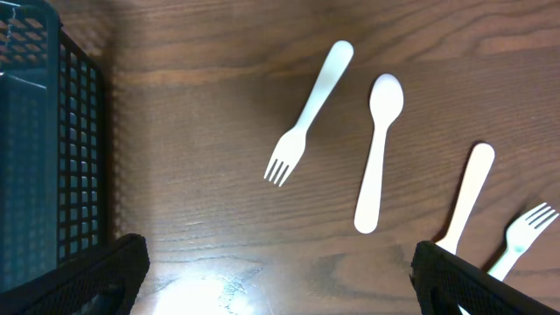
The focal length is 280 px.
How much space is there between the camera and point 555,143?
290mm

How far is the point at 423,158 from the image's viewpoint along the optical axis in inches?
11.12

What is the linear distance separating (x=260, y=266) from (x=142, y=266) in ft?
0.606

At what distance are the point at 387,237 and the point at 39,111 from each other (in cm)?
35.6

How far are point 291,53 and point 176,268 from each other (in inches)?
9.30

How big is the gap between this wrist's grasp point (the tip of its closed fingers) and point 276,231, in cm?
17.8

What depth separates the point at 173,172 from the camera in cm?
27.1

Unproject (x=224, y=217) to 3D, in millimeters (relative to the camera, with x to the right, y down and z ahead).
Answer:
(-50, 58, 269)

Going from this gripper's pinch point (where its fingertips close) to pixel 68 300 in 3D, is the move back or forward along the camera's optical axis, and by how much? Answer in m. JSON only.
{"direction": "back", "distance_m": 0.032}

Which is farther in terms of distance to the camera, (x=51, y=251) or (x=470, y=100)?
(x=470, y=100)

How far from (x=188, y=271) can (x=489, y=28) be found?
396 millimetres

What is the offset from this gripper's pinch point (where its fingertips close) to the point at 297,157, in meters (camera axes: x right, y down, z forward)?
(0.020, -0.034, 0.180)

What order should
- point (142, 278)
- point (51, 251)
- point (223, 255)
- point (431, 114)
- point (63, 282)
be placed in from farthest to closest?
point (431, 114), point (223, 255), point (51, 251), point (142, 278), point (63, 282)

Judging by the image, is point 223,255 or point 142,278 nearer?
point 142,278

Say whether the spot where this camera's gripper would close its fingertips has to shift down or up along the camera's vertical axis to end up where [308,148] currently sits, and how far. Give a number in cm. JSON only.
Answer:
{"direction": "up", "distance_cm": 4.3}

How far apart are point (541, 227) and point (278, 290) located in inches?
10.45

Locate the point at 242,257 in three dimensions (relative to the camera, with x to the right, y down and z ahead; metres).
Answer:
(-0.032, 0.095, 0.266)

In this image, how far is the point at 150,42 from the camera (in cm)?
28.4

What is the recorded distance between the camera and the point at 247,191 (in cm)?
27.2

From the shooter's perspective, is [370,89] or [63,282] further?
[370,89]

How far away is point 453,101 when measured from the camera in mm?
290

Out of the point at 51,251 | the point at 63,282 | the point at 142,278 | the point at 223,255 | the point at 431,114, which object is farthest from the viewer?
the point at 431,114

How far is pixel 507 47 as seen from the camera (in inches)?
11.78

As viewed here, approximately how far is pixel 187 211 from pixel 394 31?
0.277 meters

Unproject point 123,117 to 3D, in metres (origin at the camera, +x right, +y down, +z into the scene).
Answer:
(-0.149, -0.038, 0.275)

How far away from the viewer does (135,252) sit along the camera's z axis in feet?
0.300

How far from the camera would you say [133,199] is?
0.267 meters
